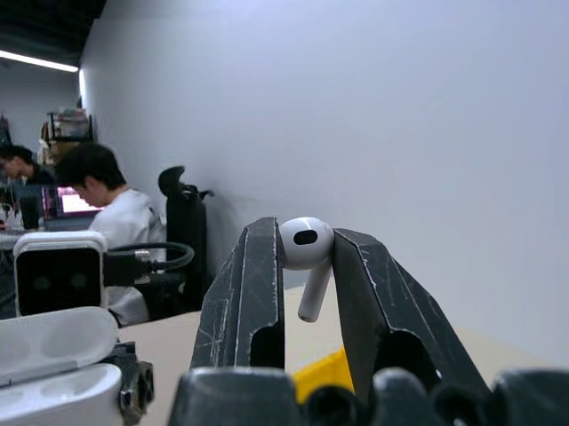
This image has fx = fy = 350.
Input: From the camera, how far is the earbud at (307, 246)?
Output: about 9.6 cm
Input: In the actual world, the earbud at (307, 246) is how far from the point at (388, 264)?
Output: about 2.8 cm
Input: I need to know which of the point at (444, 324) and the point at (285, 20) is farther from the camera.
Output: the point at (285, 20)
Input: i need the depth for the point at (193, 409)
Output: about 4.4 cm
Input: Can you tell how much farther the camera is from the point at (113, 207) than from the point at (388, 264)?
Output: about 116.2 cm
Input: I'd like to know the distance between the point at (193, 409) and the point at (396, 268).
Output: about 4.7 cm
